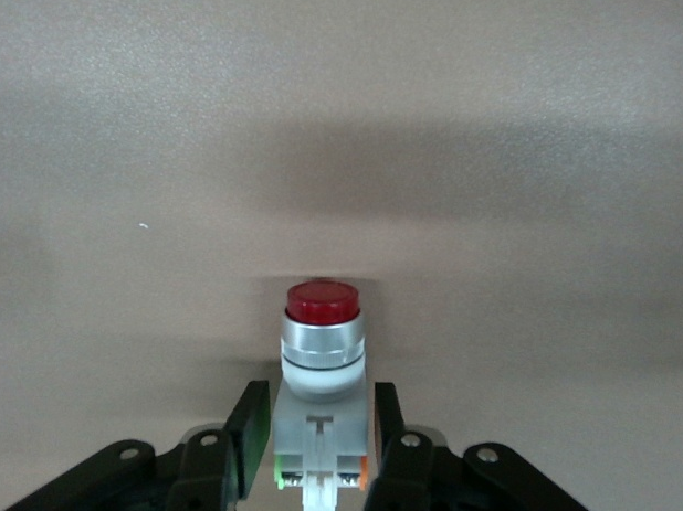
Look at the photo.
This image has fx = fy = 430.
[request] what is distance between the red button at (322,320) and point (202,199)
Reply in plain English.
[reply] Roughly 59 millimeters in a straight line.
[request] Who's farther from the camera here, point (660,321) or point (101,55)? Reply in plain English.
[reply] Point (660,321).
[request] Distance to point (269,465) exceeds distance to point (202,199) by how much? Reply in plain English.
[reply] 34 millimeters.
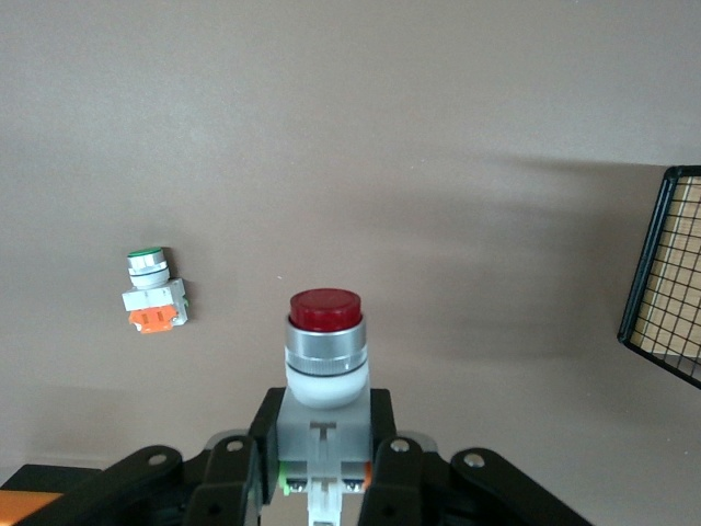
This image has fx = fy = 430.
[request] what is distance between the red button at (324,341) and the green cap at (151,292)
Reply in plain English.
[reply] Roughly 240 millimeters in a straight line.
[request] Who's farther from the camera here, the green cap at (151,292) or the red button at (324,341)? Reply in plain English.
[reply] The green cap.
